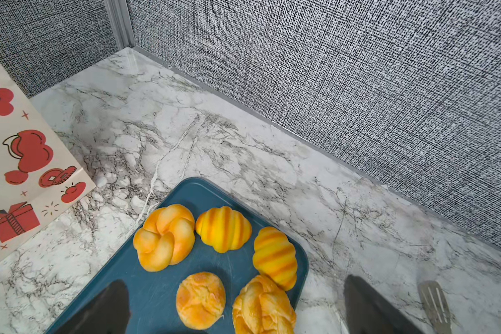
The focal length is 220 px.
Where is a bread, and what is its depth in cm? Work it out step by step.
Position in the image: (201, 298)
Edge pixels: (176, 300), (225, 300)
Size in the image = 225 - 176 = 49 px
Actual size ≈ 6.7 cm
Depth = focal length · actual size / size in the image = 220 · 6.7 / 49 = 30.1 cm
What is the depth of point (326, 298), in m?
0.36
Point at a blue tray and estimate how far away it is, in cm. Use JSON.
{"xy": [154, 321], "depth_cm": 31.1}
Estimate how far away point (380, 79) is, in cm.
41.1
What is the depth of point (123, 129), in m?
0.50
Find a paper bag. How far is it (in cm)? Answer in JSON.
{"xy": [6, 177], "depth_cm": 27.1}
